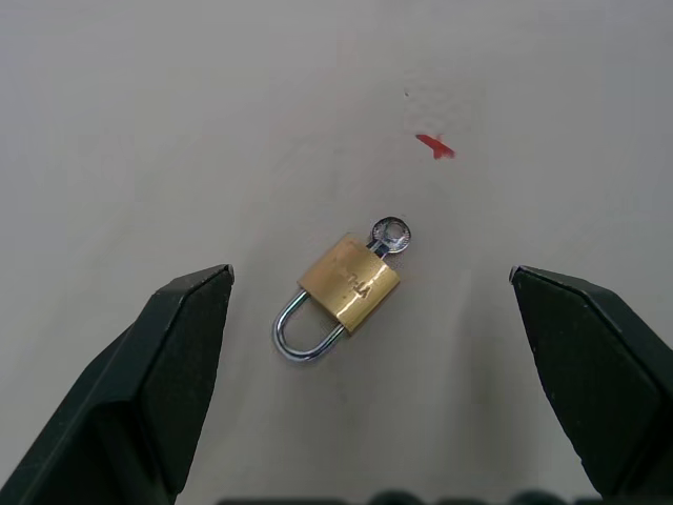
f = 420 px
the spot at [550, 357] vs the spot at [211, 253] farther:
The spot at [211, 253].
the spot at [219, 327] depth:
9 cm.
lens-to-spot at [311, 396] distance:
11 cm.
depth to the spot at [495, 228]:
13 cm.
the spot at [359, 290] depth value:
12 cm.
